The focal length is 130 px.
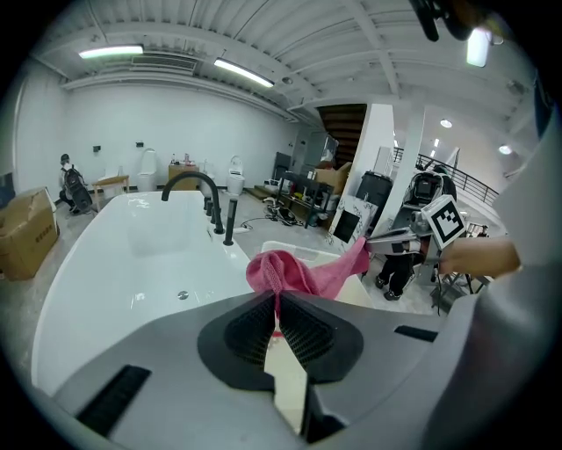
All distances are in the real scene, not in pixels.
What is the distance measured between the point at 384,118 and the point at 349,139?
3.858 feet

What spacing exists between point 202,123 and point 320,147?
3.106 m

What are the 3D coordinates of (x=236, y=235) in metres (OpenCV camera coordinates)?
(-0.570, 0.154, 1.733)

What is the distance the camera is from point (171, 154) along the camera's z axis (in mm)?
2554

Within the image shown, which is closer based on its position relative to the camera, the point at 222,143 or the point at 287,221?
the point at 287,221

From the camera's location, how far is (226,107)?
277.1 centimetres

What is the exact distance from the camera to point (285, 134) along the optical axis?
13.936 ft

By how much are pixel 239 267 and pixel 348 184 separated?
279.3 centimetres

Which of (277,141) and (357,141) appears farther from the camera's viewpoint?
(277,141)

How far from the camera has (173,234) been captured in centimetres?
100.9

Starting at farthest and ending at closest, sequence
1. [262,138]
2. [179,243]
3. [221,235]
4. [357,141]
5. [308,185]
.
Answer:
[262,138]
[357,141]
[308,185]
[179,243]
[221,235]

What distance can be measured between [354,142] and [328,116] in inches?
42.22

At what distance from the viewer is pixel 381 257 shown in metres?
2.081

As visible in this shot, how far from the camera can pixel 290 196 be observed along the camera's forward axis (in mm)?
3129

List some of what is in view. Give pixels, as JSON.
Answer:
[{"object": "towel", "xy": [294, 272]}]

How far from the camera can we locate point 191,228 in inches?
40.82

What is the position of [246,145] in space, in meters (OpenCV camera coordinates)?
(-1.002, -2.424, 3.656)

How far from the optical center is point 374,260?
2.008 metres
